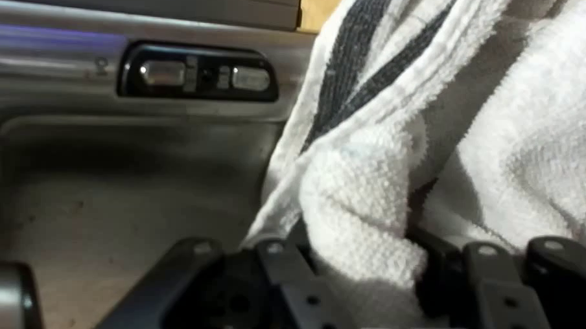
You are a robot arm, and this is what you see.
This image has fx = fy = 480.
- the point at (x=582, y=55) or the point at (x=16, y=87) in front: The point at (x=16, y=87).
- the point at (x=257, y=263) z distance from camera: 126 millimetres.
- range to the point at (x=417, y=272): 131 millimetres.
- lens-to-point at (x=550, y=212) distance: 162 millimetres.
